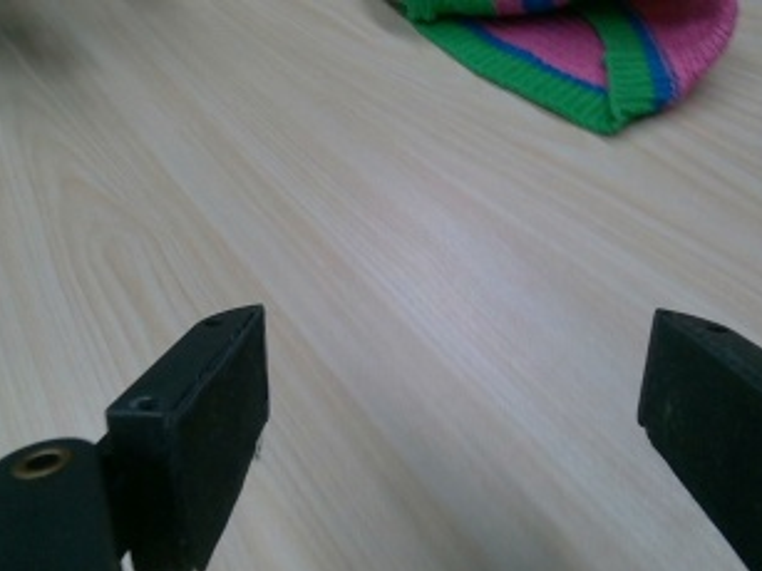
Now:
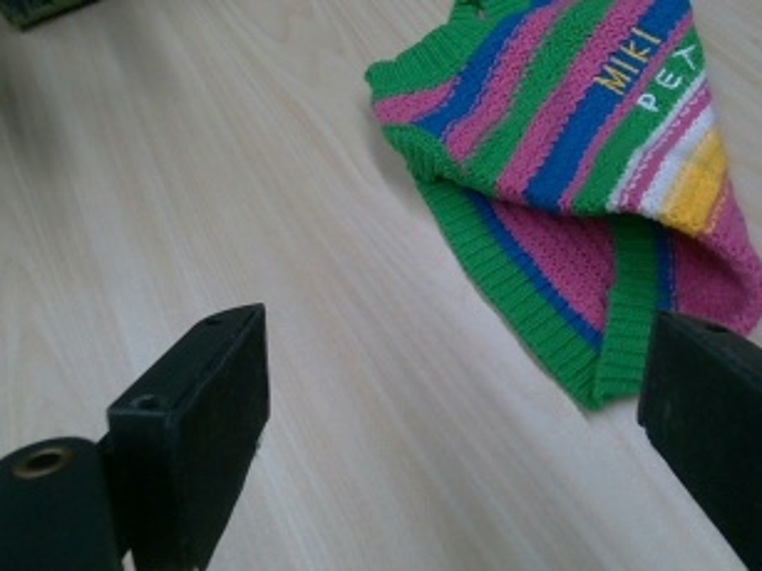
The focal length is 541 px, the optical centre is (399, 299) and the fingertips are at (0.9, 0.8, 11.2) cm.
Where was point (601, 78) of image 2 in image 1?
out of view
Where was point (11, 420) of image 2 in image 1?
[64, 255]
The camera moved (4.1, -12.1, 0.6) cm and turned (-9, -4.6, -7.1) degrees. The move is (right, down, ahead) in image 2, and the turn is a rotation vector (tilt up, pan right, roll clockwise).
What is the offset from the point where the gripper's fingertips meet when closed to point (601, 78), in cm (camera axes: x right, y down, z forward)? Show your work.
Match in image 1: out of view, so can't triangulate
Depth by eye ~ 24.0 cm
Right of the camera = (x - centre x) * depth / focal length = (601 - 399) * 24.0 / 541 = 9.0 cm
Down from the camera = (y - centre y) * depth / focal length = (78 - 299) * 24.0 / 541 = -9.8 cm
Offset = (right, down, depth) - fingertips = (9.0, -9.8, 24.0) - (0.9, 0.8, 11.2) = (8.1, -10.6, 12.8) cm
Would closing now pinch that exact spot? no
